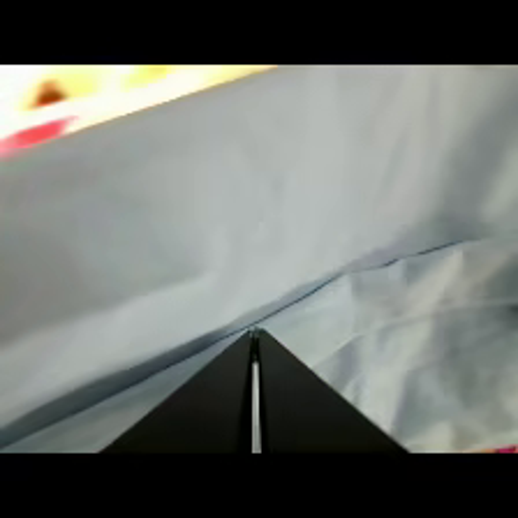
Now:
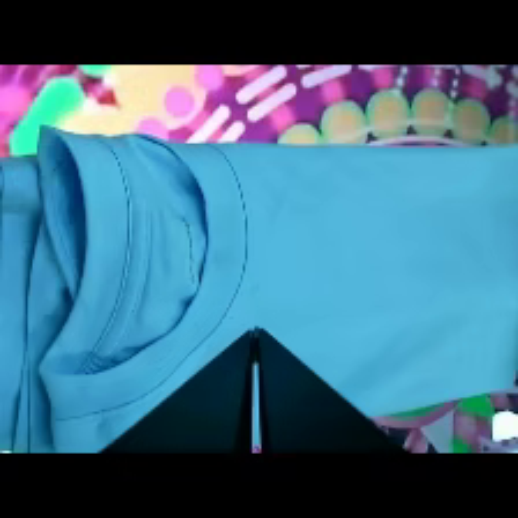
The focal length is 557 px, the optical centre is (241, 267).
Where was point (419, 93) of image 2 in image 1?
out of view
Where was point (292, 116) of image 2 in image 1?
out of view
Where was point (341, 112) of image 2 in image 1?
out of view
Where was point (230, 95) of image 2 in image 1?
out of view
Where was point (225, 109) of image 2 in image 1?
out of view
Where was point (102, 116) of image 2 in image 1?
out of view
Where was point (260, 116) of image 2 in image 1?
out of view
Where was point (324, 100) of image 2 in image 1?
out of view
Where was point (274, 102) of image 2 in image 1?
out of view
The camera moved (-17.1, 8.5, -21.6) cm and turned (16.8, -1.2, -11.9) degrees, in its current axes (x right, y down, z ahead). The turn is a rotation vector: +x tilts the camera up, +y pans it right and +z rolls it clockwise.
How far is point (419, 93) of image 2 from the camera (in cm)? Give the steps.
Same point in image 1: out of view, so can't triangulate
Estimated depth ≈ 35.9 cm
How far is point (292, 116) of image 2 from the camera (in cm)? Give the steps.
Same point in image 1: out of view, so can't triangulate
Estimated depth ≈ 33.2 cm
